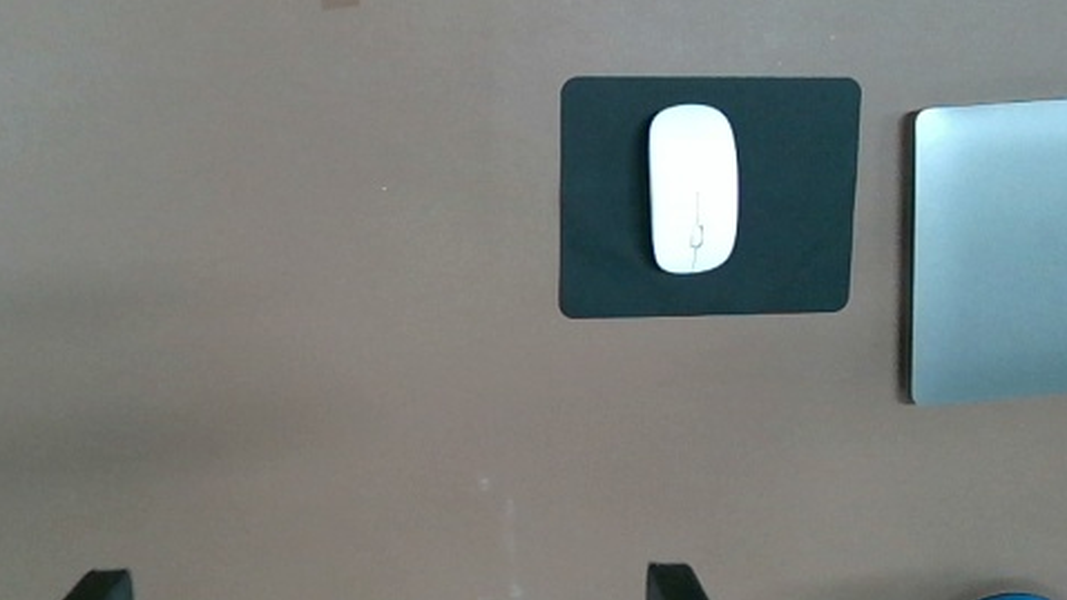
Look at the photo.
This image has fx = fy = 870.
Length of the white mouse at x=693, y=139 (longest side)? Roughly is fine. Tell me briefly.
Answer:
My estimate is 11 cm.
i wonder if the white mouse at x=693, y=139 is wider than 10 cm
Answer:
No.
